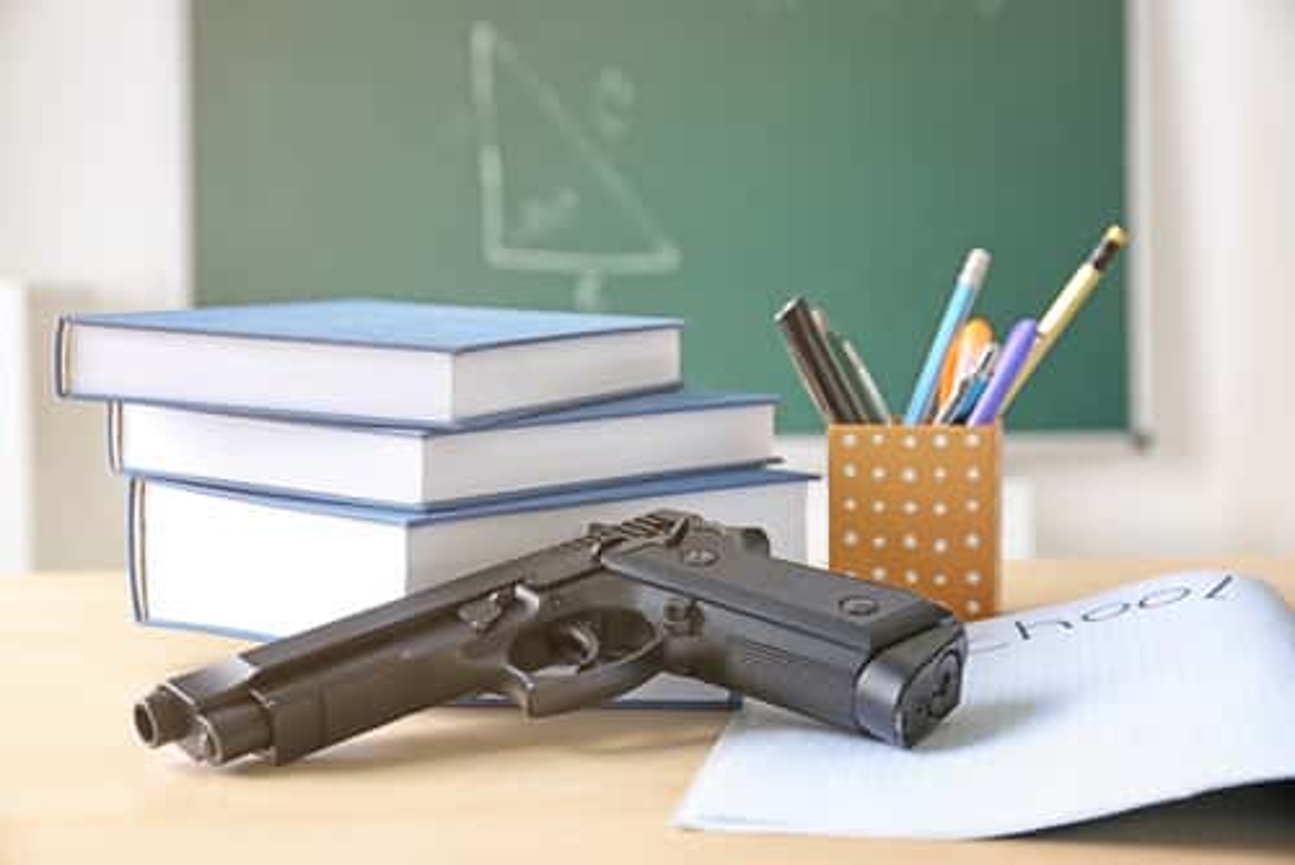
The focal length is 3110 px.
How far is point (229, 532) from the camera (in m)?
1.059
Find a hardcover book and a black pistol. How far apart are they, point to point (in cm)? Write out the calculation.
Hardcover book: pixel (446, 449), depth ≈ 100.6 cm
Black pistol: pixel (586, 643), depth ≈ 96.5 cm
Gap across the image ≈ 7.6 cm
Depth gap = 100.6 - 96.5 = 4.1 cm
Straight-line distance = √(gap across the image² + depth gap²) = √(7.6² + 4.1²) = 8.6 cm
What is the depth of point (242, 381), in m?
1.045
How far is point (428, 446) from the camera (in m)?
1.000
